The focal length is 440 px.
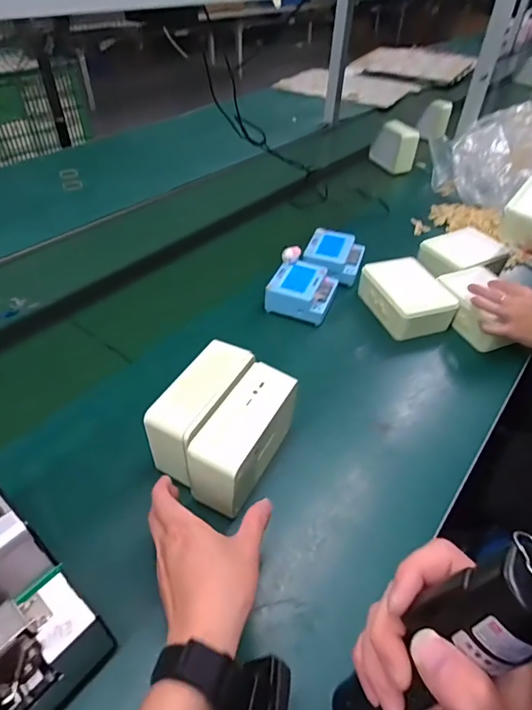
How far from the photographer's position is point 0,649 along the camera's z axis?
0.958 feet

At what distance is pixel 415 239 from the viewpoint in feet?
3.060

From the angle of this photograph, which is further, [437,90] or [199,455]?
[437,90]

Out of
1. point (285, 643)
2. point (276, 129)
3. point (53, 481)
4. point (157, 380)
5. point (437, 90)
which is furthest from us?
point (437, 90)

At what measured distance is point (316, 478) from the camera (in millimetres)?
519

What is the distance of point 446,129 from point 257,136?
32.75 inches

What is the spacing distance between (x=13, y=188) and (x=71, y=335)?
4.110ft

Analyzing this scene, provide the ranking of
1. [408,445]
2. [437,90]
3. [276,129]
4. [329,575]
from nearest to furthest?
[329,575]
[408,445]
[276,129]
[437,90]

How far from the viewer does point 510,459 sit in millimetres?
769

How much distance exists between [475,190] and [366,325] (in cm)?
49.4

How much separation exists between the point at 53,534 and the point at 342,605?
0.999ft

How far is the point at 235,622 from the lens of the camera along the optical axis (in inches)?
11.59

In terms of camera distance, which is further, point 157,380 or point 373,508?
point 157,380

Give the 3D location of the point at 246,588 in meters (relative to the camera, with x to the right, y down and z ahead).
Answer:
(-0.014, 0.169, 0.316)

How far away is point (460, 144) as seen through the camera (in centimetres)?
100.9

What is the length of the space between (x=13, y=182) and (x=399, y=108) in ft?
4.782

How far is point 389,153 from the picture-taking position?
3.832 ft

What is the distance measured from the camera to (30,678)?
0.305m

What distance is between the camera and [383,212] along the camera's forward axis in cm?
99.0

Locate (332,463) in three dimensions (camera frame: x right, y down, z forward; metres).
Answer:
(0.082, 0.133, 0.538)

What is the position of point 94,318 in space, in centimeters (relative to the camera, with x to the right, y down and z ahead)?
(-27.5, -5.9, 70.1)

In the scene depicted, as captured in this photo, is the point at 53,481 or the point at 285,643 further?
the point at 53,481

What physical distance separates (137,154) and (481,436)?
1.798 m
